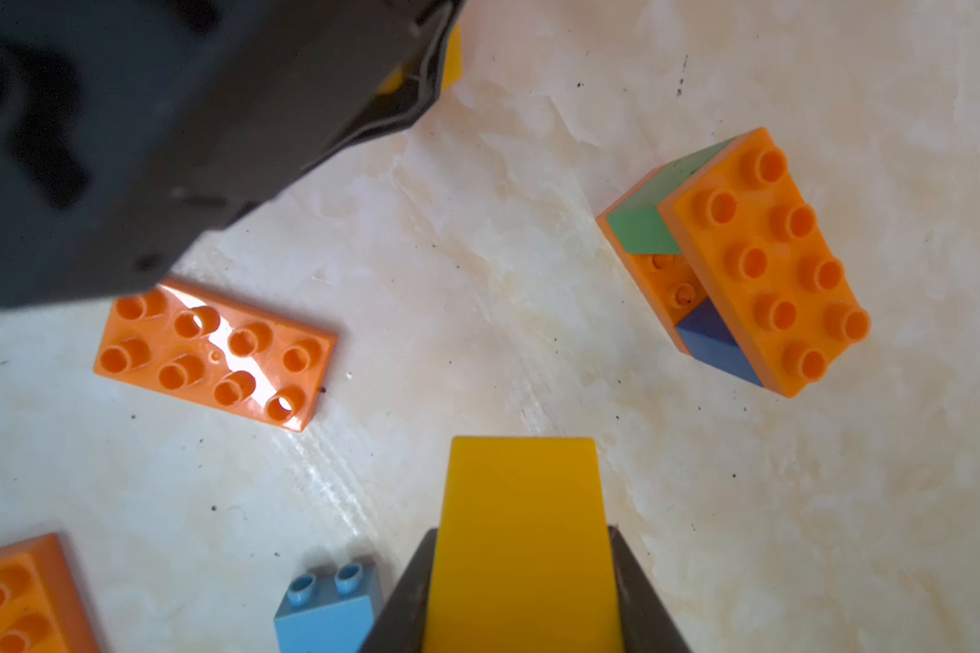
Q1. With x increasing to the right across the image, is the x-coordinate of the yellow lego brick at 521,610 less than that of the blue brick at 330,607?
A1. No.

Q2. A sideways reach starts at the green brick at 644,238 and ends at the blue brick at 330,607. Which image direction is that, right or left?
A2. Left.

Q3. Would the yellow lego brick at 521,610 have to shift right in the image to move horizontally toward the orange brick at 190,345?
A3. No.

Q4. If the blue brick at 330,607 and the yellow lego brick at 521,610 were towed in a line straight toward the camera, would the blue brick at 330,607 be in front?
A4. No.

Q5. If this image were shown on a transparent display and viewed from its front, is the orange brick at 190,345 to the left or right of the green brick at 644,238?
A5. Left.

